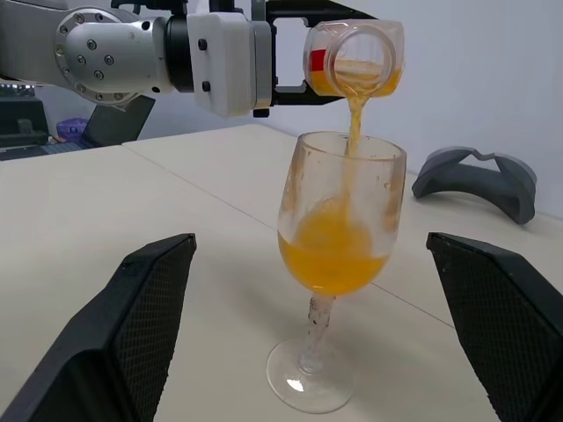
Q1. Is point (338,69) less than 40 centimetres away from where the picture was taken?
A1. yes

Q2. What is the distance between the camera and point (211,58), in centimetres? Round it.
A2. 18

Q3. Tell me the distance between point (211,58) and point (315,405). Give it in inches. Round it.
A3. 9

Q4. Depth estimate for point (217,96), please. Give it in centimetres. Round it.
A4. 19

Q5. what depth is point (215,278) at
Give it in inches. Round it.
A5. 14

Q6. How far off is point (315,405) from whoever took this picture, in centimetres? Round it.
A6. 23

